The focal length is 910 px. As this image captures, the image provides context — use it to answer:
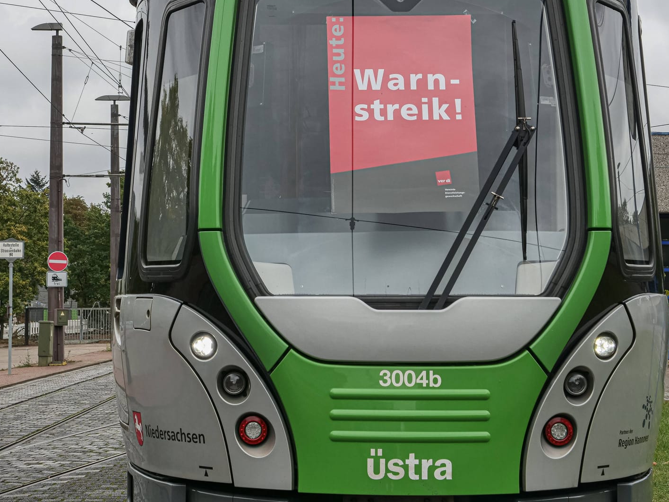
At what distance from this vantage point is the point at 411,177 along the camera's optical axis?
3.57m

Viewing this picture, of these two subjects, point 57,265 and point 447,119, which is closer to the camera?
point 447,119

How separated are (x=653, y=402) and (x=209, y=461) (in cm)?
172

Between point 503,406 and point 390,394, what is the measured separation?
41 centimetres

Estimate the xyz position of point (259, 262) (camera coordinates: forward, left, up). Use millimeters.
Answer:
(3480, 288, -44)

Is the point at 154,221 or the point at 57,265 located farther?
the point at 57,265

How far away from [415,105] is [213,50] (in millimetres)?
834

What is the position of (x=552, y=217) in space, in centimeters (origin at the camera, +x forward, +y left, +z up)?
(354, -84, 13)

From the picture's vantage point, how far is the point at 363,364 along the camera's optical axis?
3.23 meters

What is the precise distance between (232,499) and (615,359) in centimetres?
149

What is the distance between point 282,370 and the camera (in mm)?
3268

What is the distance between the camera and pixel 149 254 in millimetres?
3684

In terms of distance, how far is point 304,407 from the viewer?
3.24 metres

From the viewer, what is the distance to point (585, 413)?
130 inches

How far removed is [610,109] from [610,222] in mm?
501

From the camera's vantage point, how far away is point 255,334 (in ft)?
10.8

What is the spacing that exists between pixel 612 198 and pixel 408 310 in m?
0.93

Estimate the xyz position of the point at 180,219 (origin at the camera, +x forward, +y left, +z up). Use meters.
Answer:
(3.57, 0.61, 0.12)

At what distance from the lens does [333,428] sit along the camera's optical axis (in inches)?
127

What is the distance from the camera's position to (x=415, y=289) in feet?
11.1
